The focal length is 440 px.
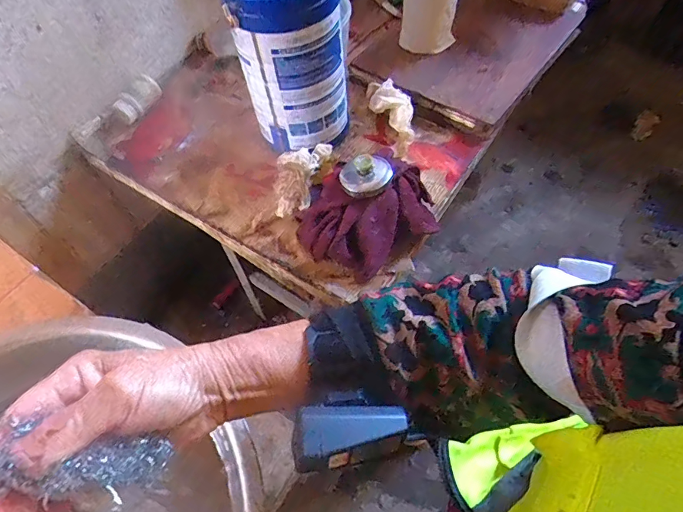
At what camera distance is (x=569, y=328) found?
247mm

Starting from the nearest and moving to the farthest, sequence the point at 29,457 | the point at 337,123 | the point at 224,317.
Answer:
the point at 29,457 < the point at 337,123 < the point at 224,317

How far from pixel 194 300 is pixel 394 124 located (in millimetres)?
653

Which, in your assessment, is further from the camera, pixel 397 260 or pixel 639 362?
pixel 397 260

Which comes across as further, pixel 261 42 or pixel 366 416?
pixel 261 42

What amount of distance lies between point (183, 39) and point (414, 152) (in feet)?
1.443

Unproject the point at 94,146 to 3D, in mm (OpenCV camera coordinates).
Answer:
(-368, -163, 649)

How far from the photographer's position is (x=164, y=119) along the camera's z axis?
68.2 cm

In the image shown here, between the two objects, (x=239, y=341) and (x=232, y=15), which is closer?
(x=239, y=341)

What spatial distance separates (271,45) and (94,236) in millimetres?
514

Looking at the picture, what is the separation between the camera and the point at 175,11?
696 millimetres

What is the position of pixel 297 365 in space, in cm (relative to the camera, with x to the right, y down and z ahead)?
(-2.8, 7.0, 27.7)

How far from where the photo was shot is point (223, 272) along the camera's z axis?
99.2cm

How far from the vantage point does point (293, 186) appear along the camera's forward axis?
524 mm

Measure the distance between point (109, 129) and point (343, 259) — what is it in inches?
17.25

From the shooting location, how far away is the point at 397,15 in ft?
2.509

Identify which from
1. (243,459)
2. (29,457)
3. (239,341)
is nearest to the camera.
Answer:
(29,457)

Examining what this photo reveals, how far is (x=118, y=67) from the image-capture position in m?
0.653

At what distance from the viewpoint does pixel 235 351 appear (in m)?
0.275

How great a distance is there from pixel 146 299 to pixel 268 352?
0.828 meters

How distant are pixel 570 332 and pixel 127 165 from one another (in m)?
0.611

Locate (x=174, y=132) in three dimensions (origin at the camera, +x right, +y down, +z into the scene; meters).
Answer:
(-0.255, -0.189, 0.666)

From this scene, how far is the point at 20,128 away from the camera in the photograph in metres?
0.589
